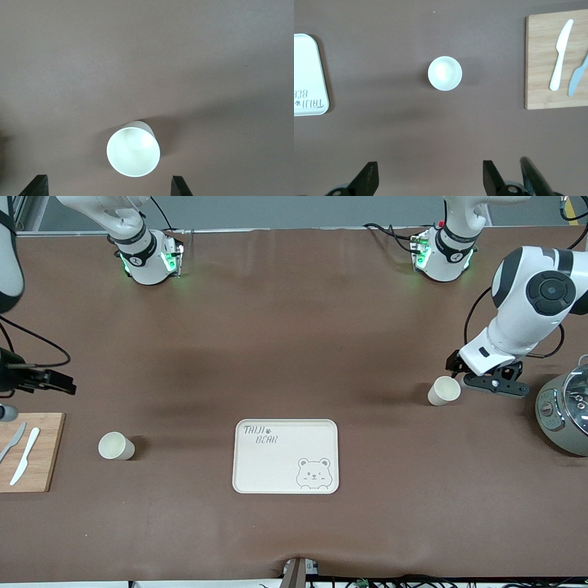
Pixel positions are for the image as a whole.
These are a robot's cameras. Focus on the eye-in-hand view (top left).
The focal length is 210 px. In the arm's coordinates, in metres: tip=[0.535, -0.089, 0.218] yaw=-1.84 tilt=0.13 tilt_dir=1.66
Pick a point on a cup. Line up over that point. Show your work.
Cup: at (133, 149)
Going straight down, the gripper lands at: (131, 125)
Offset right in the image ≈ 0.003 m
Offset up in the image ≈ -0.045 m
Image right, in the arm's axes = (cos(yaw), sin(yaw)) = (cos(-1.84), sin(-1.84)) = (-0.266, -0.964)
Image up, in the arm's axes = (-sin(yaw), cos(yaw)) = (0.964, -0.266)
Move = offset right × image right + offset up × image up = 0.003 × (-0.266, -0.964) + (-0.045) × (0.964, -0.266) = (-0.044, 0.009) m
Goal = tip + move = (0.535, -0.089) + (-0.044, 0.009) = (0.491, -0.080) m
Distance to move = √((-0.044)² + 0.009²) = 0.045 m
Lined up before the move (within 0.02 m)? 0.045 ≥ 0.02, so no
